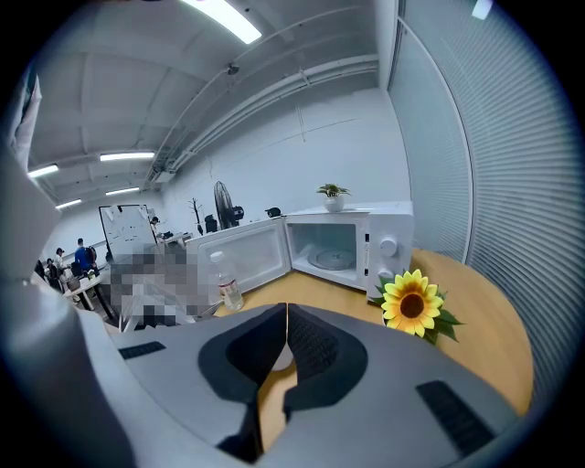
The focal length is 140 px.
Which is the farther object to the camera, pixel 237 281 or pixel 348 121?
pixel 348 121

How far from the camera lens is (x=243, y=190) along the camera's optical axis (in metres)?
2.69

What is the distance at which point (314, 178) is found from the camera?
2.05 meters

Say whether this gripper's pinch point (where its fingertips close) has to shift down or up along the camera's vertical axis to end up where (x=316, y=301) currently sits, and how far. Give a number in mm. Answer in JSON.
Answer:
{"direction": "down", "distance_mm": 154}

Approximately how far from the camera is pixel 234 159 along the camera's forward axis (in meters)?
2.61

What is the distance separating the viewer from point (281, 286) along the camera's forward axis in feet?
1.68

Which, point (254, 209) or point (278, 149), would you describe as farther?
point (254, 209)

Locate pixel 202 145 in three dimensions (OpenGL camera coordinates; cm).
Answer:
(-191.4, 194.4, -240.2)

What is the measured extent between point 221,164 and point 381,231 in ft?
11.43

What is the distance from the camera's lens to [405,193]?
147.8 cm

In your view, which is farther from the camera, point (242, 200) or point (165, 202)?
point (165, 202)

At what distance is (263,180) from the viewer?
2.45m

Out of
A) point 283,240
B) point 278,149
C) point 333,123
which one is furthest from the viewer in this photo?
point 278,149

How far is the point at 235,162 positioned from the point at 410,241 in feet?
10.45

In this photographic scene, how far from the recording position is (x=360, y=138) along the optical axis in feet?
5.26

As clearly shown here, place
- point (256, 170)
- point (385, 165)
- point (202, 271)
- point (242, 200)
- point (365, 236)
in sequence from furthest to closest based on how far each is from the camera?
point (242, 200) → point (256, 170) → point (385, 165) → point (202, 271) → point (365, 236)

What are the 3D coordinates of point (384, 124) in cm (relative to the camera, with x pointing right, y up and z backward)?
(129.9, 152.0, -137.9)

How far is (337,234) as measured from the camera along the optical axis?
675mm

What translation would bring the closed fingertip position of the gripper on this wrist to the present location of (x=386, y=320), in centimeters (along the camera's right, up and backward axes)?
(15.5, -7.9, -6.0)

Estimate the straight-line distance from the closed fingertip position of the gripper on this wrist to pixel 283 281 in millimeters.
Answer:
459

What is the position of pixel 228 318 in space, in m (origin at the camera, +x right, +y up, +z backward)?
(-0.041, -0.055, -0.078)

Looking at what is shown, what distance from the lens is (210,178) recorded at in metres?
3.02

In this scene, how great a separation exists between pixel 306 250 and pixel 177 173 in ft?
17.55

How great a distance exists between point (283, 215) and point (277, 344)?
1.608 feet

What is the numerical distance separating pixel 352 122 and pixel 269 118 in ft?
4.87

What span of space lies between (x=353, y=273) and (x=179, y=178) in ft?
17.88

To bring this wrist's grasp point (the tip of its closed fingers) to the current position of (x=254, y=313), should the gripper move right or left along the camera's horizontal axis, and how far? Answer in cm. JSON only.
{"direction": "left", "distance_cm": 1.8}
